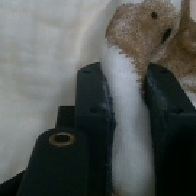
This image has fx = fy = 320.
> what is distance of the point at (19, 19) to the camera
Around 10.1 cm
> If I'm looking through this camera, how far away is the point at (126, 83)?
Around 9.5 cm
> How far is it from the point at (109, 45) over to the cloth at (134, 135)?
Around 2.9 cm
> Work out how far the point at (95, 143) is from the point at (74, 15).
Around 4.8 cm
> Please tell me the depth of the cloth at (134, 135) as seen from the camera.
Around 8.9 cm
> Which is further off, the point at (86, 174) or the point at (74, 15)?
The point at (74, 15)
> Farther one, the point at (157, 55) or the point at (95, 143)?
The point at (157, 55)
